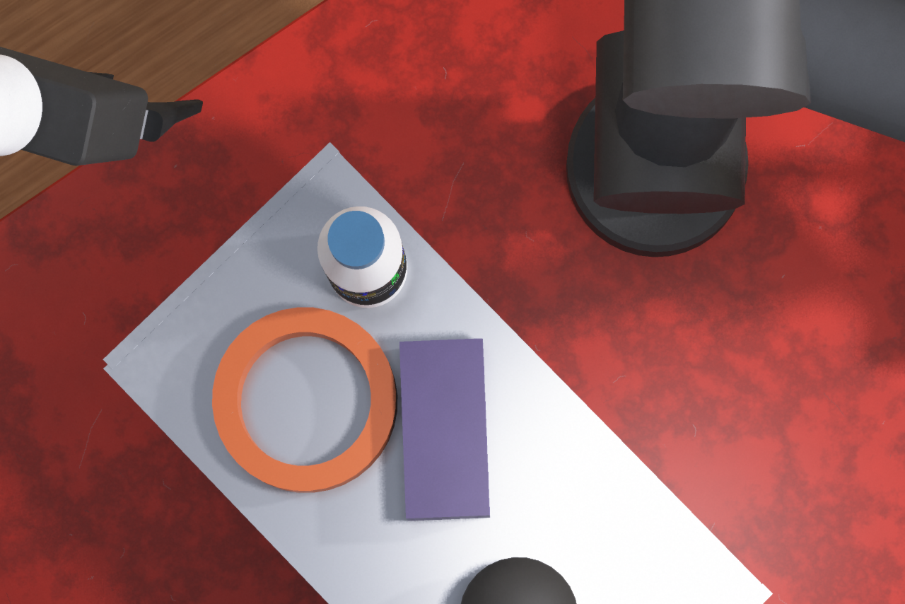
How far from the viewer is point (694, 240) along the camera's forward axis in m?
1.895

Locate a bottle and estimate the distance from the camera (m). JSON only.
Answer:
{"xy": [363, 257], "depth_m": 1.487}

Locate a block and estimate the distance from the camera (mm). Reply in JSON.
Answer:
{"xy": [444, 429], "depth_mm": 1565}

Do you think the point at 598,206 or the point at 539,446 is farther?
the point at 598,206

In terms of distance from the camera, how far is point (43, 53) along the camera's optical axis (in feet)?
8.417

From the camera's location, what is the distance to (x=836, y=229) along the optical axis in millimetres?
1928

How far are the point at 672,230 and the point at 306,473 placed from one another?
41.9cm

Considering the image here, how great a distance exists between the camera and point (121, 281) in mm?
1934

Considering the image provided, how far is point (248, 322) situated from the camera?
161.2 centimetres

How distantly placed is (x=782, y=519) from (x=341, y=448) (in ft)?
1.389

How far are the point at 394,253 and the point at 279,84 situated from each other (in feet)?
1.494

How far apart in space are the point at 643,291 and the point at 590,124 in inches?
4.77

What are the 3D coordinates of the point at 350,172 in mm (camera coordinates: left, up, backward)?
(59, 75, -1621)

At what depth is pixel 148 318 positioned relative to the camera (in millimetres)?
1613

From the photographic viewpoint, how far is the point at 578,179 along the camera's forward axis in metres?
1.900

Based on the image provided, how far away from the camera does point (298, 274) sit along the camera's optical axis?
1.614 m

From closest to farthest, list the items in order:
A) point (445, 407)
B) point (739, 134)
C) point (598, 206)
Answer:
point (445, 407) → point (739, 134) → point (598, 206)

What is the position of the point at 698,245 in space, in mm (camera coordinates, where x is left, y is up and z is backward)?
(-169, 39, -1920)

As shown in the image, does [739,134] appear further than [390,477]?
Yes
